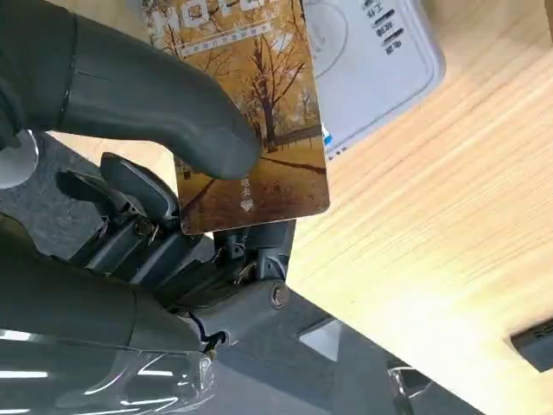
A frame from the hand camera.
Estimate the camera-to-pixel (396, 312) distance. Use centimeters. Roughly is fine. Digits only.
30
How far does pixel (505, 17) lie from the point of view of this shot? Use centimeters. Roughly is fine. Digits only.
17
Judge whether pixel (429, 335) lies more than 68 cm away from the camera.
no
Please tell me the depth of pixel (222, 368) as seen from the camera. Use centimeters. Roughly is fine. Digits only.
172
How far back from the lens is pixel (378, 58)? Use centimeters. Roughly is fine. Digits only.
15
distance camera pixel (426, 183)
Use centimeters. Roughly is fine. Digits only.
22
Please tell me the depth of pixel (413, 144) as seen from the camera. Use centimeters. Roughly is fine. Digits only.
20
